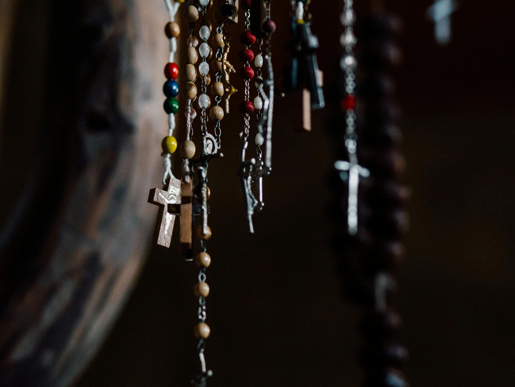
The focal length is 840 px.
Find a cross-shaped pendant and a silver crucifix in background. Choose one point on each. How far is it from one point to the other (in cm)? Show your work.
Cross-shaped pendant: pixel (352, 190), depth ≈ 49.7 cm
Silver crucifix in background: pixel (442, 15), depth ≈ 52.0 cm
Difference across the image ≈ 12.3 cm
Depth difference = 52.0 − 49.7 = 2.3 cm
Distance = √(difference across the image² + depth difference²) = √(12.3² + 2.3²) = 12.5 cm
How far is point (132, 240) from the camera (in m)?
0.74
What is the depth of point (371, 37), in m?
0.49
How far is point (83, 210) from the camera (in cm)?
71.0
